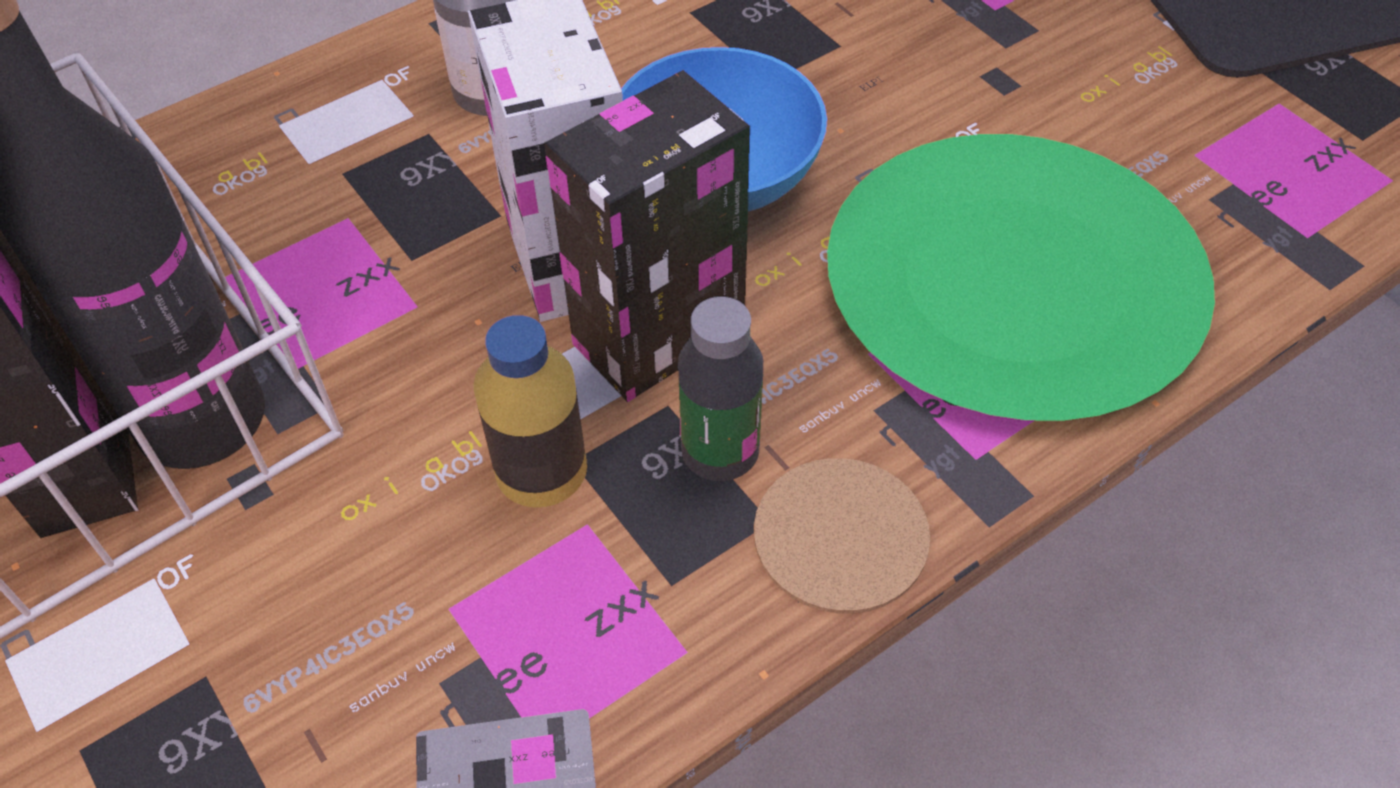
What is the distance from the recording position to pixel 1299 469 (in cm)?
174.5

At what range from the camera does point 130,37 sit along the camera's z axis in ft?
7.549

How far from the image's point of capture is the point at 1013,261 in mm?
830

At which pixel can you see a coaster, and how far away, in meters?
[841, 535], 0.713 meters

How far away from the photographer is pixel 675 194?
2.194 ft

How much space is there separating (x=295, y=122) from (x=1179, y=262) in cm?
60.1

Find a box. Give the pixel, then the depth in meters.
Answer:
(649, 225), 0.672 meters

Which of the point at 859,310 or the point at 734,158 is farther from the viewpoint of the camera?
the point at 859,310

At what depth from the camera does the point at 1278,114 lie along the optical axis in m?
0.914

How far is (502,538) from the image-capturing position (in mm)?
719

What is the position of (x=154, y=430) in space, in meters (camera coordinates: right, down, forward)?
(-0.298, 0.020, 0.717)

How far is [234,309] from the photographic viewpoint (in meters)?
0.818

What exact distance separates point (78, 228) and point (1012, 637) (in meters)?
1.264

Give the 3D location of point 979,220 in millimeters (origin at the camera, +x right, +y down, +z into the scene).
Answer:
(181, -113, 852)

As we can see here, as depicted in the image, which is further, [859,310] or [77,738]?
[859,310]

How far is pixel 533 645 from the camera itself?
681mm

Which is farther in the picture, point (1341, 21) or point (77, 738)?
point (1341, 21)

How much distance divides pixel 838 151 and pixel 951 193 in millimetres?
86

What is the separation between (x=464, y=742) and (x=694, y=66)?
0.476 meters
